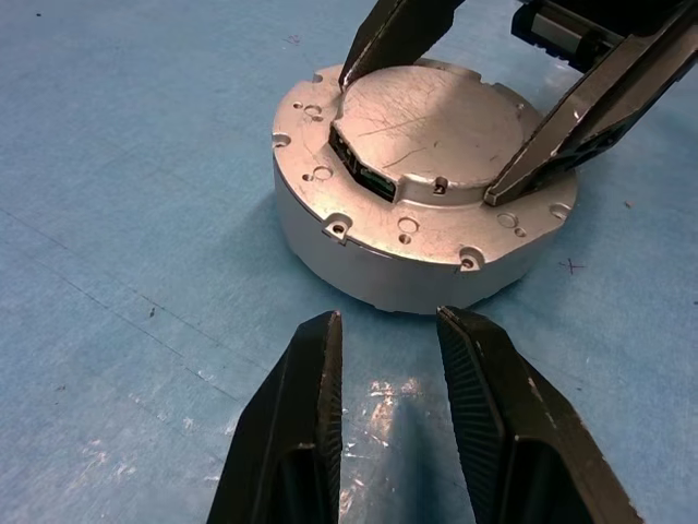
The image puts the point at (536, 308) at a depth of 14.4 centimeters.
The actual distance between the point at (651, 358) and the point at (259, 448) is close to 13.4 centimeters.
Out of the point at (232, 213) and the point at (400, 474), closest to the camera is the point at (400, 474).
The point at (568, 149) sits 10.9 centimeters from the camera.
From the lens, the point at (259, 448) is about 6.2 centimeters away.
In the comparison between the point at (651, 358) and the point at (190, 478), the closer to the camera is the point at (190, 478).
